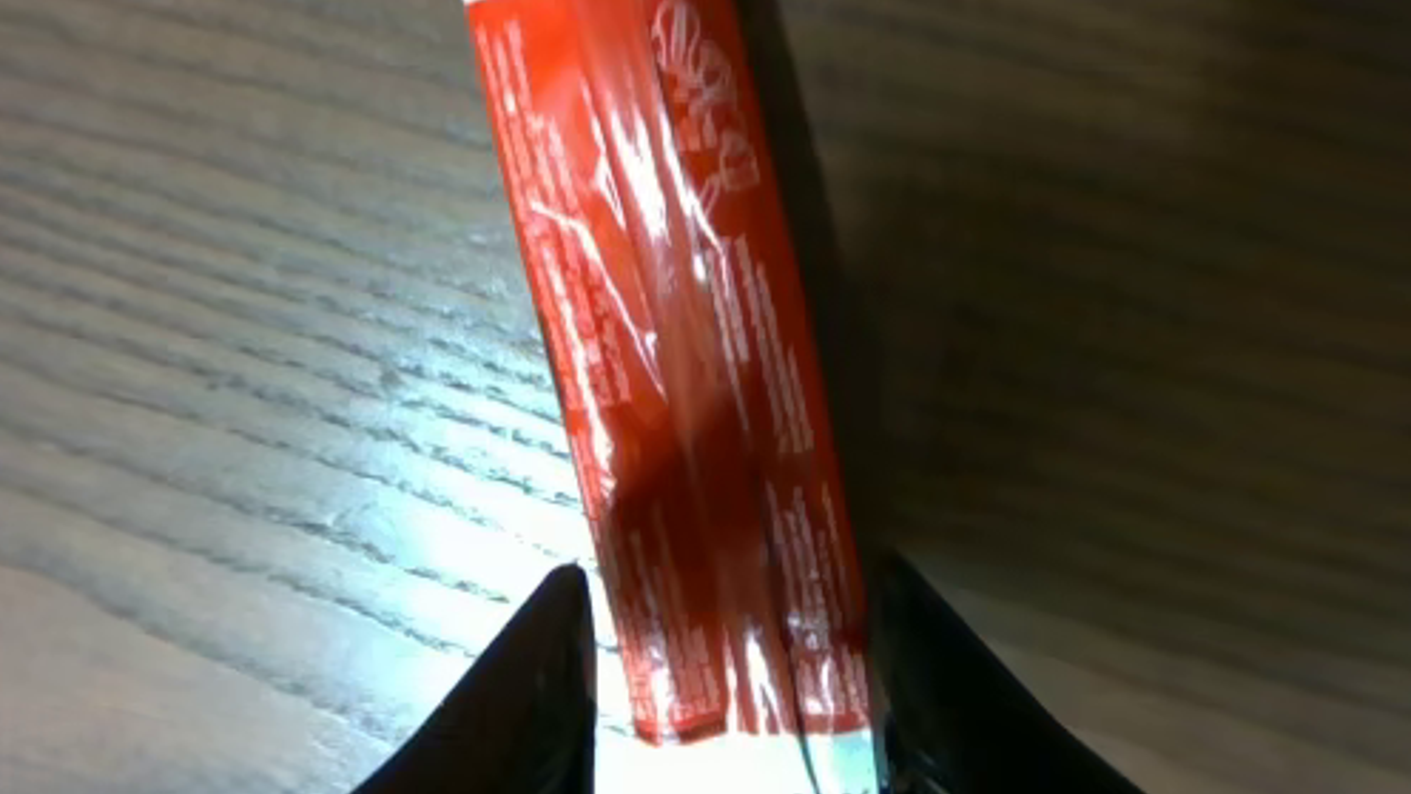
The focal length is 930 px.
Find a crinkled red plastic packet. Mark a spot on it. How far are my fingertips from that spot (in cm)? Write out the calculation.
Where the fingertips would meet: at (703, 639), depth ~ 9.5 cm
Crinkled red plastic packet: at (652, 234), depth ~ 9.0 cm
Ahead = object depth - fingertip depth = 9.0 - 9.5 = -0.5 cm
Right of the fingertips ~ -0.5 cm
Down from the fingertips ~ -4.1 cm
Straight-line distance = sqrt(ahead**2 + right**2 + down**2) = sqrt((-0.5)**2 + (-0.5)**2 + (-4.1)**2) = 4.2 cm
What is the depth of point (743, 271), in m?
0.090
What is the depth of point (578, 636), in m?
0.086
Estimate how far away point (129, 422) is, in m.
0.116
